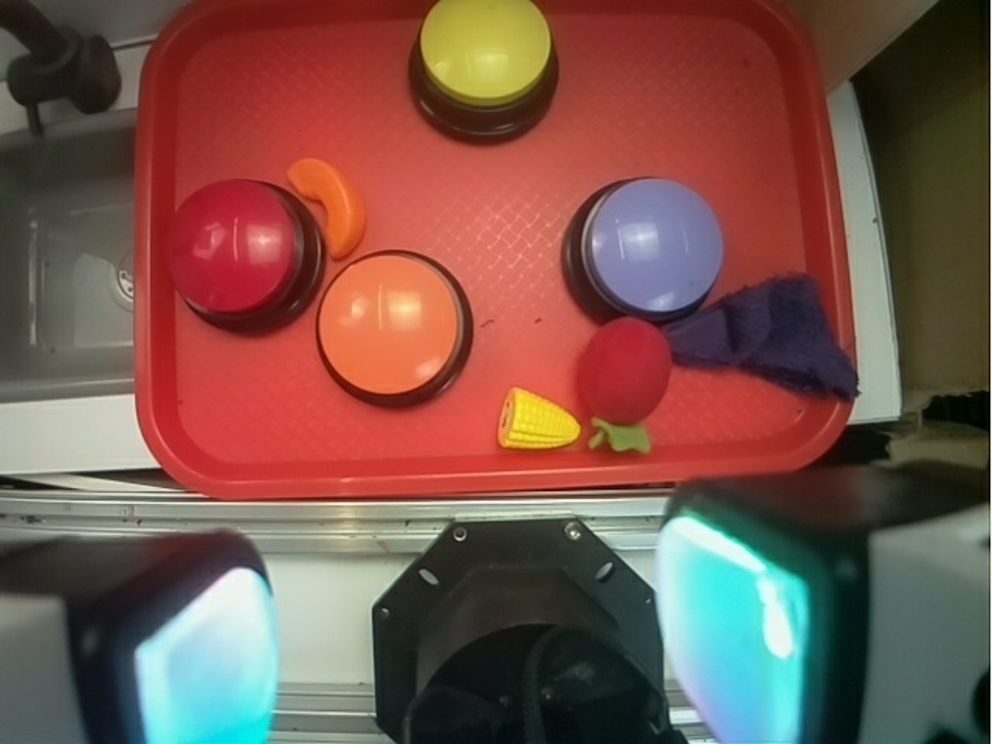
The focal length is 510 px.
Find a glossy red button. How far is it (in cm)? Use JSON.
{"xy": [237, 250], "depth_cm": 25.8}
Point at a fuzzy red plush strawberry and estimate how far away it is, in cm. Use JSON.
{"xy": [623, 371], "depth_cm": 25.2}
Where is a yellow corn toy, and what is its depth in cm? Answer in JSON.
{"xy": [537, 422], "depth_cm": 26.7}
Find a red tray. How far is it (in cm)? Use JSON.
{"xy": [200, 448], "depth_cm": 28.9}
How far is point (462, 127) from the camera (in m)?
0.29
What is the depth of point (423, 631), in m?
0.26
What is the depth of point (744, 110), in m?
0.30
